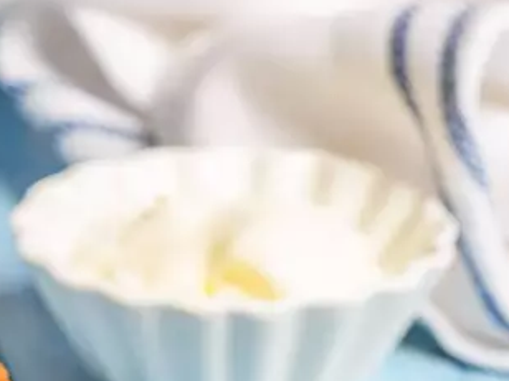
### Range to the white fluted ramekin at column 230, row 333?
48.2 centimeters, roughly.

